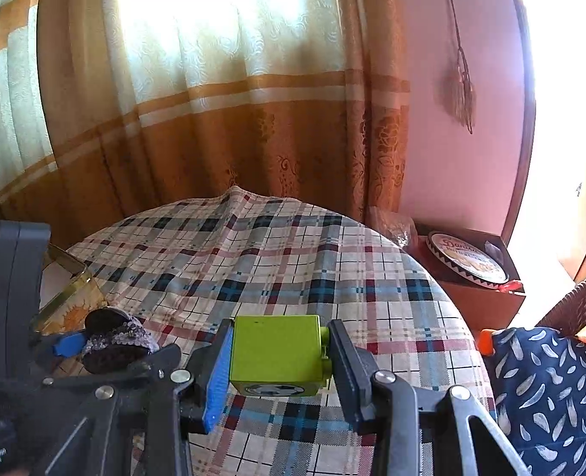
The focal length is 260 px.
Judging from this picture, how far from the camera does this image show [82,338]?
145mm

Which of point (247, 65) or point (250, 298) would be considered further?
point (247, 65)

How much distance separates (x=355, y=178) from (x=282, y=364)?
49.9 cm

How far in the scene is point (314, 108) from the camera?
53.0cm

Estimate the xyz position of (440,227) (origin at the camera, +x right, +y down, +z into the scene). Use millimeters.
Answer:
(461, -40, 729)

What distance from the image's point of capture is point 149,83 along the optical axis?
0.487 meters

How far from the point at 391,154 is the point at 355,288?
0.387 meters

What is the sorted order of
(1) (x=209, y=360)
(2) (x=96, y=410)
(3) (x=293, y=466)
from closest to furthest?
(2) (x=96, y=410)
(1) (x=209, y=360)
(3) (x=293, y=466)

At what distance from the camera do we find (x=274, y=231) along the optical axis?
0.291 meters

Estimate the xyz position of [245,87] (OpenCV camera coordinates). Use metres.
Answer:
(-0.101, -0.336, 0.508)

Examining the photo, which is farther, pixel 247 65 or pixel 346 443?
pixel 247 65

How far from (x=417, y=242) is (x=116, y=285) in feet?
2.085

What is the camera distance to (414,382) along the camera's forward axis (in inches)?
5.09

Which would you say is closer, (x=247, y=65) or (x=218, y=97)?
(x=247, y=65)

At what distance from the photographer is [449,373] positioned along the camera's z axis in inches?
5.02

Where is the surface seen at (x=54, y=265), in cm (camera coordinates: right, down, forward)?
(-34.8, 3.1, 26.5)

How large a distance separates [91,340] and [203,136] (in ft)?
1.710

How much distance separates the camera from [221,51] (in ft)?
1.600

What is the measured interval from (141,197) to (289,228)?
0.596 m

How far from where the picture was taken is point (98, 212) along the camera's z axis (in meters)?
0.634

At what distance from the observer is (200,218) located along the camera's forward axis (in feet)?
1.116

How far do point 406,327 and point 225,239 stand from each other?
0.210 metres

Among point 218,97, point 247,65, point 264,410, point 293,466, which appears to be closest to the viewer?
point 293,466
